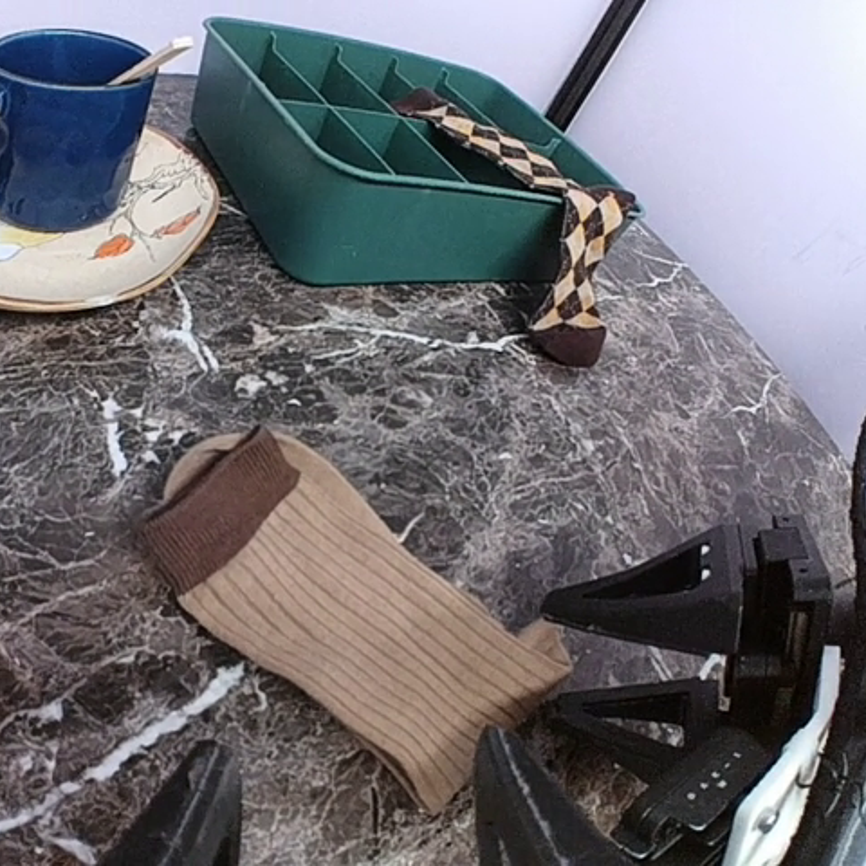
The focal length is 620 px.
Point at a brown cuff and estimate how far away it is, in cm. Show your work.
Position in the image: (197, 533)
Edge pixels: (195, 480), (247, 543)
Apparent span = √((247 − 195)² + (543 − 480)²) = 82 px
Physical span ≈ 2.9 cm
Depth = focal length × physical span / apparent span = 620 × 2.9 / 82 = 21.9 cm
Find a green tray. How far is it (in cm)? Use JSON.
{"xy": [356, 193], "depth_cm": 29.2}
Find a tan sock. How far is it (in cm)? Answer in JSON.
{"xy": [273, 551], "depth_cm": 22.3}
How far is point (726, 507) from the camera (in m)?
0.371
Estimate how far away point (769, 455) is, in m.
0.444
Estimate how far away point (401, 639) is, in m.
0.222
